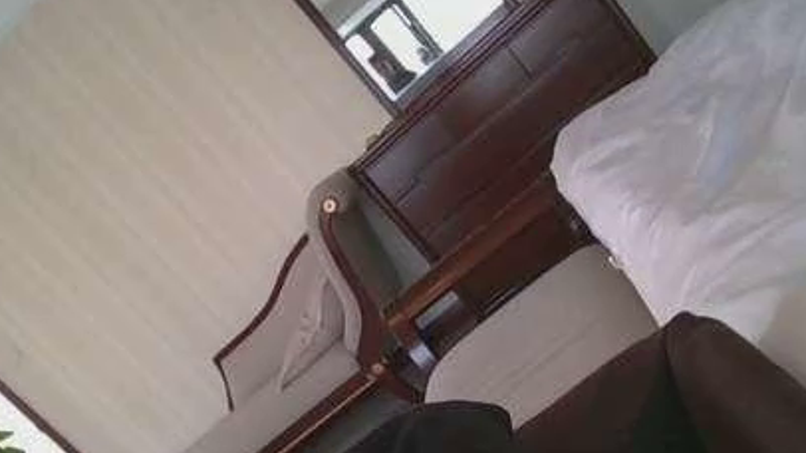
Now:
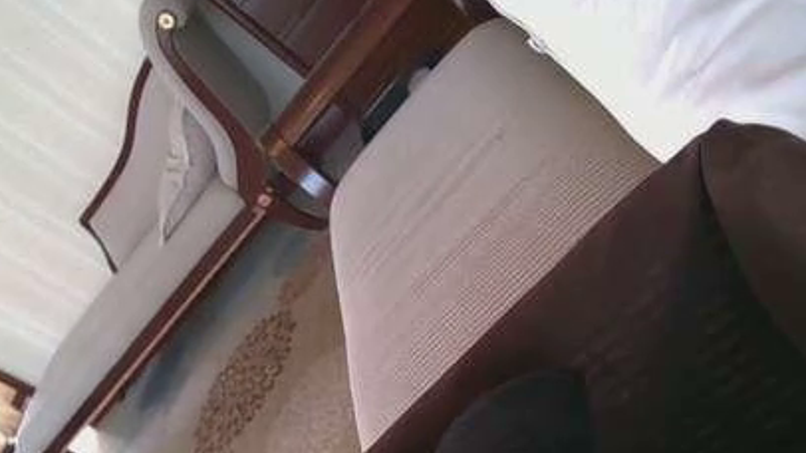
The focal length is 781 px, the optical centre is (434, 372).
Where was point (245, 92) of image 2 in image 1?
[382, 274]
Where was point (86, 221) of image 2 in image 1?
[219, 360]
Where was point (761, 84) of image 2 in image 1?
[733, 298]
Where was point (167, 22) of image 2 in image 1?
[330, 207]
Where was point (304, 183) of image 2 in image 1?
[413, 354]
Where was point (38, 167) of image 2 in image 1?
[192, 308]
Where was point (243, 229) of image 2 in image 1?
[354, 390]
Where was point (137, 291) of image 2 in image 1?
[249, 427]
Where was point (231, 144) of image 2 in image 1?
[360, 314]
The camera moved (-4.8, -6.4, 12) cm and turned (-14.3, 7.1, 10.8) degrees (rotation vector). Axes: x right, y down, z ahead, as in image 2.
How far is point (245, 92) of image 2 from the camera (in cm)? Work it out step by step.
Same point in image 1: (382, 274)
Lens distortion: small
Without the rotation = (382, 274) rotated by (14.3, -7.1, -10.8) degrees = (238, 85)
Disparity in x = 238 - 245 = -7 px, too small to triangulate
Estimated depth: about 287.3 cm
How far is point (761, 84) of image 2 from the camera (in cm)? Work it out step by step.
Same point in image 1: (733, 298)
Lens distortion: small
Without the rotation = (733, 298) rotated by (14.3, -7.1, -10.8) degrees = (604, 51)
Disparity in x = 604 - 761 = -157 px
Pixels from centre = 604 - 434 = 170 px
Depth = (focal length * move right - pixels from centre * move ahead) / disparity = (781 * (-4.8) - 170 * 12) / (-157) = (-3748.8 - 2040) / (-157) = -5788.8 / (-157) = 36.9 cm
